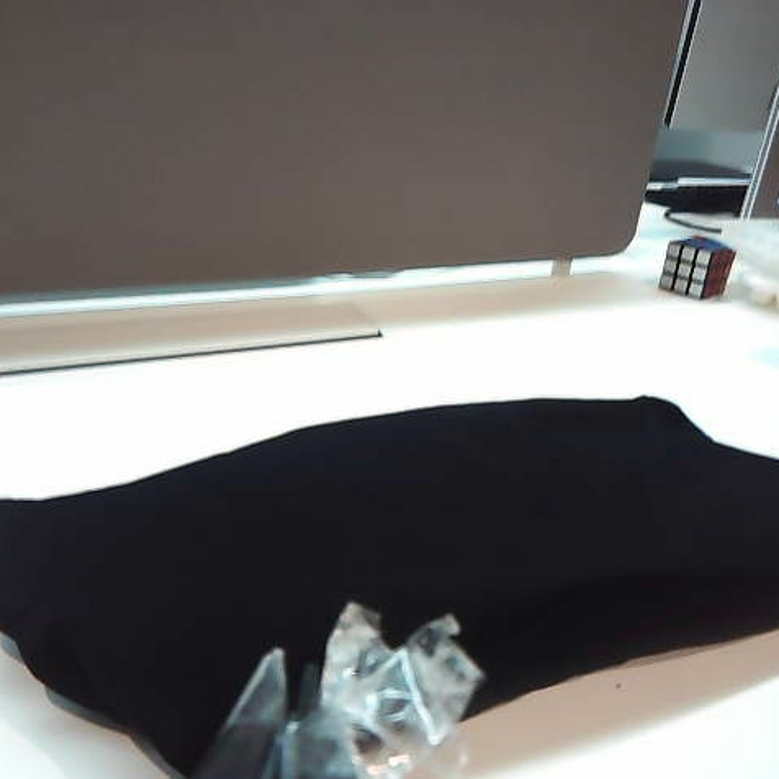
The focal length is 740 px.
Side offset from my fingertips to the black fabric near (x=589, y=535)?

Looks like 13.0 centimetres right.

Would the hand remain short of the black fabric following a 20 centimetres forward move along its axis?

yes

